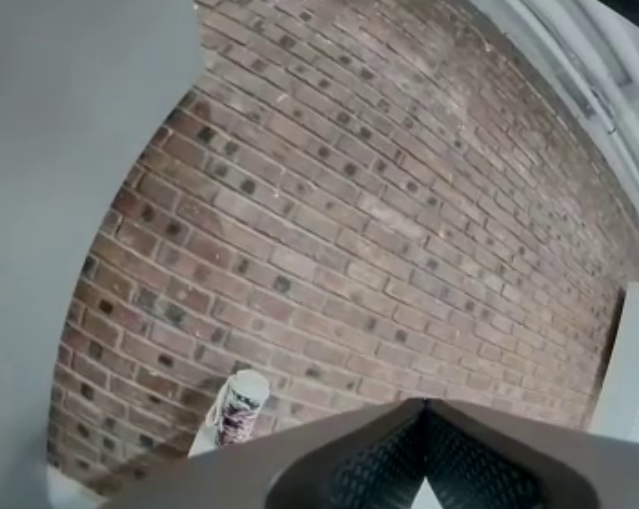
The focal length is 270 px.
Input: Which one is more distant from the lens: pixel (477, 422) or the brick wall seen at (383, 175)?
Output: It's the brick wall seen at (383, 175).
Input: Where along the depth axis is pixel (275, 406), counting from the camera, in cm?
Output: 66.9 centimeters, roughly.
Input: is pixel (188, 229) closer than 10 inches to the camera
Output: no
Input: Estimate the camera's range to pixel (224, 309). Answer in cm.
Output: About 66.5 centimeters from the camera.
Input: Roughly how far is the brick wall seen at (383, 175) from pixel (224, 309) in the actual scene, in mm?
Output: It's about 525 millimeters.
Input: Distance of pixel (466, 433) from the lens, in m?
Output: Its depth is about 0.068 meters.
